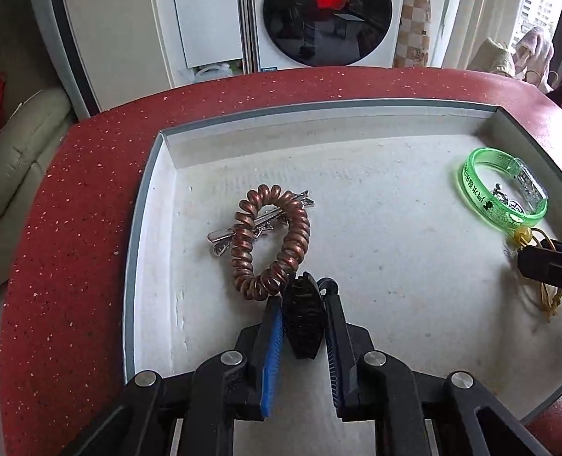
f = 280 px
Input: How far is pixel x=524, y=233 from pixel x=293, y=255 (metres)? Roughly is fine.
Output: 0.15 meters
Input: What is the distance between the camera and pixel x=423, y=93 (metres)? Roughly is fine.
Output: 0.26 meters
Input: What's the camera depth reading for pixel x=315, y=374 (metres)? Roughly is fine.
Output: 0.11 meters
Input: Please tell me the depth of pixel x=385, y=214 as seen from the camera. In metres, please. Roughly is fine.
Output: 0.16 meters
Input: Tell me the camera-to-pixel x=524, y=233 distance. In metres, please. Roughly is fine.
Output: 0.13 meters
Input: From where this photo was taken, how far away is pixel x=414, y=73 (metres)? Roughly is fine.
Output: 0.30 meters
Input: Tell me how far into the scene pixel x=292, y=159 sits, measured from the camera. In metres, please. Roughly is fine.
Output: 0.19 meters
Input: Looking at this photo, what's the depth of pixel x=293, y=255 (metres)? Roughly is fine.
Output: 0.13 meters
